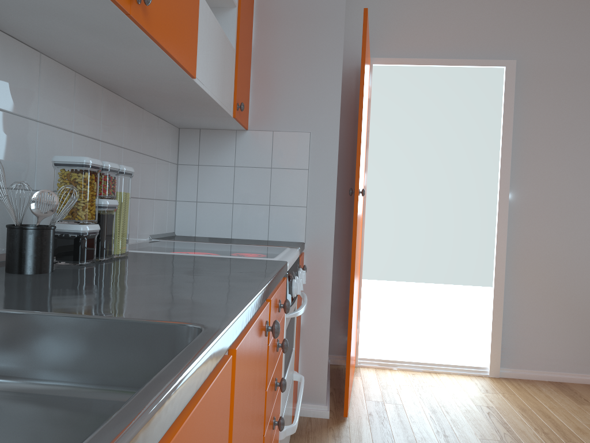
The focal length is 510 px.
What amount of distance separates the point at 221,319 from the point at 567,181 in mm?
3248

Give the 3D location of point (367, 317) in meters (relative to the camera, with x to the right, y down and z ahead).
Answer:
(1.79, 2.08, 10.43)

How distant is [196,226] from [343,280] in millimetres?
1259

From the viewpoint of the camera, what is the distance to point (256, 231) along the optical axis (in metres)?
2.57

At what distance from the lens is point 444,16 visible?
3365mm

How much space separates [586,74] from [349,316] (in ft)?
7.48

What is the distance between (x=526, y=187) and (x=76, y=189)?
296 cm

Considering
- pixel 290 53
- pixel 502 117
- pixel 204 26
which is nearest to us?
pixel 204 26

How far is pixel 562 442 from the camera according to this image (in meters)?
2.38

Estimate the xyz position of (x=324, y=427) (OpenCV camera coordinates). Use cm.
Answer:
(21, 100, 242)

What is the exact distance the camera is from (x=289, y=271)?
1.66 metres

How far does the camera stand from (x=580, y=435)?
247 centimetres

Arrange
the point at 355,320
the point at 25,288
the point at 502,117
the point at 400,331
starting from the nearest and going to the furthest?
1. the point at 25,288
2. the point at 355,320
3. the point at 502,117
4. the point at 400,331

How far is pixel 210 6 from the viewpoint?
7.21 ft

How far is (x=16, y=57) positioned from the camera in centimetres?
127

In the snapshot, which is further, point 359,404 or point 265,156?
point 359,404

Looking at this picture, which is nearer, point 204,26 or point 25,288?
point 25,288

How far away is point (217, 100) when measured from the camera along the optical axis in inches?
76.0

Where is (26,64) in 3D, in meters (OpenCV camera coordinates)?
(-0.65, -0.39, 1.31)

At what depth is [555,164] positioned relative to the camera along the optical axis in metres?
3.30

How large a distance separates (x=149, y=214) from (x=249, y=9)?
109cm

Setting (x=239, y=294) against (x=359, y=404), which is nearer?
(x=239, y=294)

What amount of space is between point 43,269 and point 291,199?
1.60 metres
